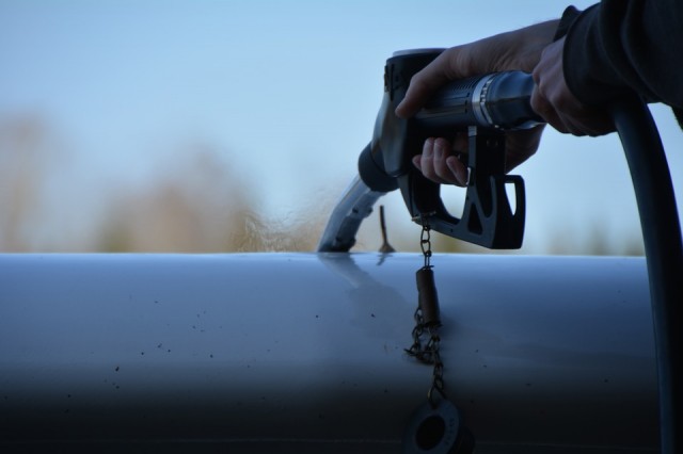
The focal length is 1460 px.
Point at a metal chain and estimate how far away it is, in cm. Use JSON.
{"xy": [425, 329], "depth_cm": 133.5}
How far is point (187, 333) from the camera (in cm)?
135.3
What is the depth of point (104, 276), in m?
1.430
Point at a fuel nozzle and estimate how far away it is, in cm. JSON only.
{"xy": [448, 119], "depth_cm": 130.4}
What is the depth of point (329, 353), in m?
1.334
